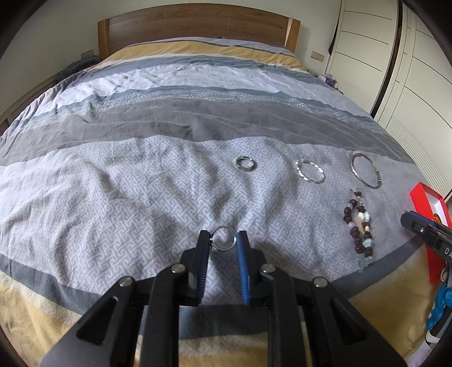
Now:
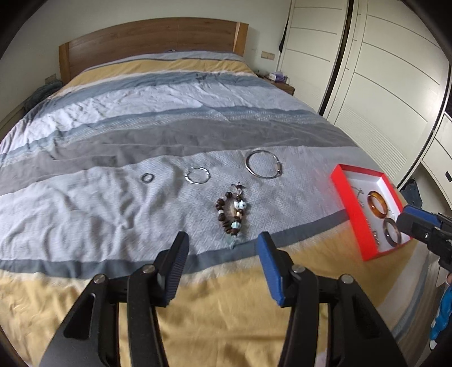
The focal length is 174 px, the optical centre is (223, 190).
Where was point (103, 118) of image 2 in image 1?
[157, 86]
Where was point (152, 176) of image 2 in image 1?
[253, 162]
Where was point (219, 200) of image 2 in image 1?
[347, 208]
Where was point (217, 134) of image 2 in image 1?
[312, 125]
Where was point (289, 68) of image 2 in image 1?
[338, 72]
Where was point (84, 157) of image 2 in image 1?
[135, 122]
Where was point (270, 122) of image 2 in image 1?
[351, 124]
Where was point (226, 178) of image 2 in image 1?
[343, 181]
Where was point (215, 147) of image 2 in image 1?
[319, 140]
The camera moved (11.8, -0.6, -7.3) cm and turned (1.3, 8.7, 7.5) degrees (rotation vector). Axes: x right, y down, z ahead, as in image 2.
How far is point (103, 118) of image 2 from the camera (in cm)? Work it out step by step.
In image 1: (157, 86)
Lens distortion: too large to triangulate
Depth: about 40.0 cm
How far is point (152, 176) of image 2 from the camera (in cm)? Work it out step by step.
In image 1: (253, 162)
Lens distortion: too large to triangulate
Depth: about 26.5 cm
